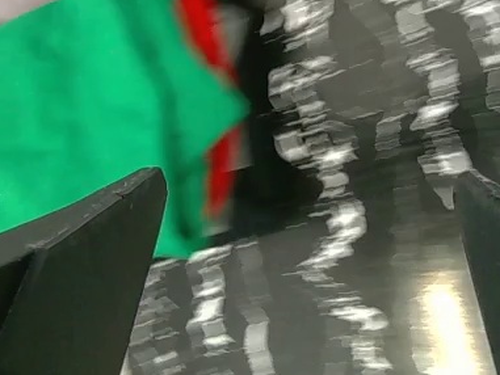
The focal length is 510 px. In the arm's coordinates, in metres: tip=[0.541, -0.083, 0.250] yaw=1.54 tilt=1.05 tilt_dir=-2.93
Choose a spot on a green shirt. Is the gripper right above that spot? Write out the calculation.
Green shirt: at (37, 110)
Spot straight below the gripper: (434, 193)
Error right in the image ≈ -0.255 m
Error up in the image ≈ 0.053 m
Image right, in the arm's axes = (cos(yaw), sin(yaw)) = (cos(1.54), sin(1.54)) = (0.031, 1.000)
Image up, in the arm's axes = (-sin(yaw), cos(yaw)) = (-1.000, 0.031)
Move = error right · image right + error up · image up = -0.255 · (0.031, 1.000) + 0.053 · (-1.000, 0.031) = (-0.061, -0.253) m
Goal = tip + move = (0.541, -0.083) + (-0.061, -0.253) = (0.480, -0.336) m
Length of the move = √((-0.061)² + (-0.253)²) = 0.260 m
Lined up (within 0.02 m)? 0.260 ≥ 0.02, so no
